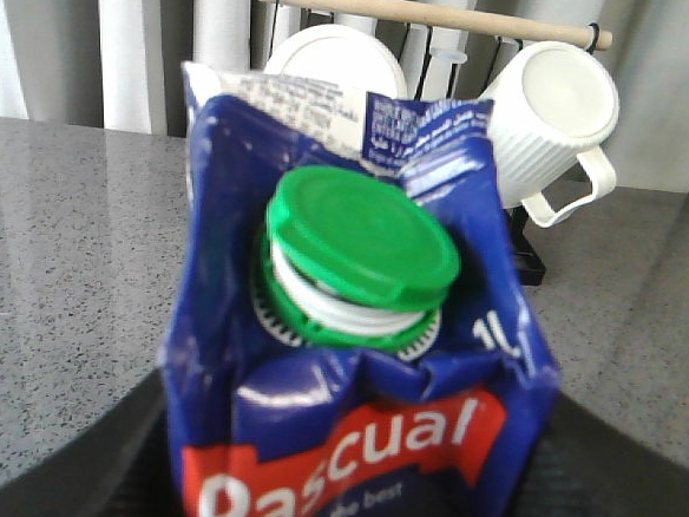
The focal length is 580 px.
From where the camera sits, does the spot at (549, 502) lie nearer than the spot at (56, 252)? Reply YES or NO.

YES

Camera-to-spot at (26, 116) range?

55.2 centimeters

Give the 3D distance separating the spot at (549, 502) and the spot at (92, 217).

42.0 centimeters

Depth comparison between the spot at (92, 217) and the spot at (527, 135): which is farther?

the spot at (92, 217)

